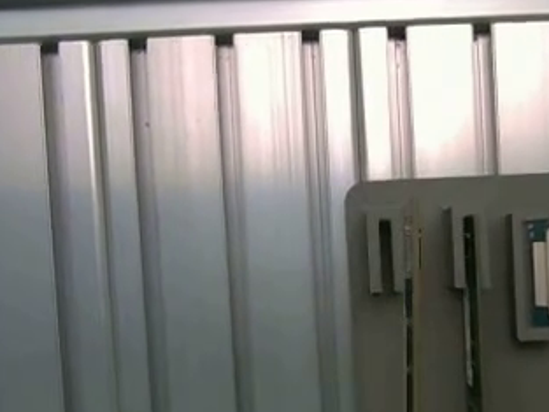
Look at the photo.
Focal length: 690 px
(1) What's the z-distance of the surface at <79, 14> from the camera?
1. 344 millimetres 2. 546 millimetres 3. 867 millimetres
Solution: 1
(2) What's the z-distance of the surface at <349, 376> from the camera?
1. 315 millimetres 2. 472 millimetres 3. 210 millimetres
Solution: 1
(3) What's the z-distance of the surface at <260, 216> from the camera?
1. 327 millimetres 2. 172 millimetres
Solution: 1
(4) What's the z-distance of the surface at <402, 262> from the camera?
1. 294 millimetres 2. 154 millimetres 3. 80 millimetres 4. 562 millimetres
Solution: 1
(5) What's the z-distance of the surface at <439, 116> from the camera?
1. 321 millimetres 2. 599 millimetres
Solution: 1
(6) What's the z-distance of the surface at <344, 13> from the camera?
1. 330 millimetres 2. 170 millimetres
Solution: 1
